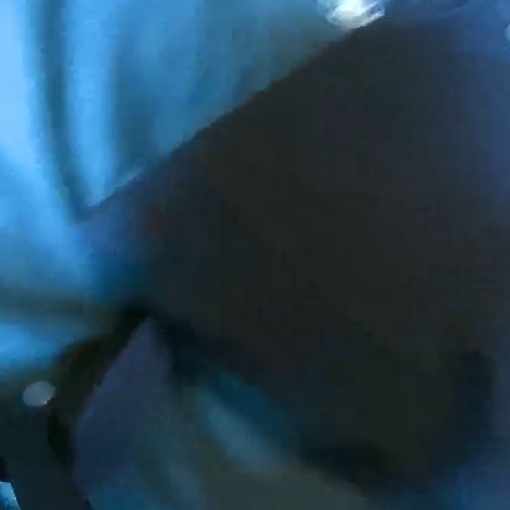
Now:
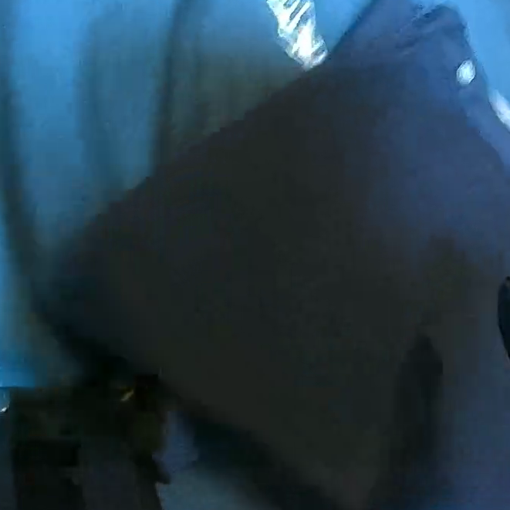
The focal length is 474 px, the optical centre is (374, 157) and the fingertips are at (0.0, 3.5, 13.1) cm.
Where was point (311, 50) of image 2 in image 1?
[365, 8]
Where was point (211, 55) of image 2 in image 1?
[253, 21]
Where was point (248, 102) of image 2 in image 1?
[295, 62]
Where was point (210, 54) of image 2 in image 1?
[252, 20]
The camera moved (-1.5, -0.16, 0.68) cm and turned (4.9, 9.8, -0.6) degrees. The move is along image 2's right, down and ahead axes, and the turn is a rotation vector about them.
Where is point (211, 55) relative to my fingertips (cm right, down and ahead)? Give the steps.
In image 1: (253, 21)
Lens distortion: too large to triangulate
Depth: about 14.6 cm
Right of the camera: about -5.3 cm
Down from the camera: about -3.4 cm
From the fingertips = (right, down, depth) - fingertips = (-5.3, -3.4, 14.6) - (0.0, 3.5, 13.1) = (-5.3, -6.9, 1.5) cm
Between the fingers? no
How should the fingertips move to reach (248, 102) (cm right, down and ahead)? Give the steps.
In image 1: (295, 62)
Lens distortion: small
Corrected for the turn = (295, 62) rotated by (-4.9, -9.8, 0.6) degrees = (211, 99)
Parallax in x = 211 - 248 = -37 px
Pixels from centre = 211 - 374 = -163 px
Depth = (focal length * move right - pixels from centre * move ahead) / parallax = (474 * (-1.5) - (-163) * 0.68) / (-37) = (-711 - (-110.84)) / (-37) = -600.16 / (-37) = 16.2 cm
Right of the camera: about -4.4 cm
Down from the camera: about -2.0 cm
From the fingertips = (right, down, depth) - fingertips = (-4.4, -2.0, 16.2) - (0.0, 3.5, 13.1) = (-4.4, -5.5, 3.1) cm
Between the fingers? no
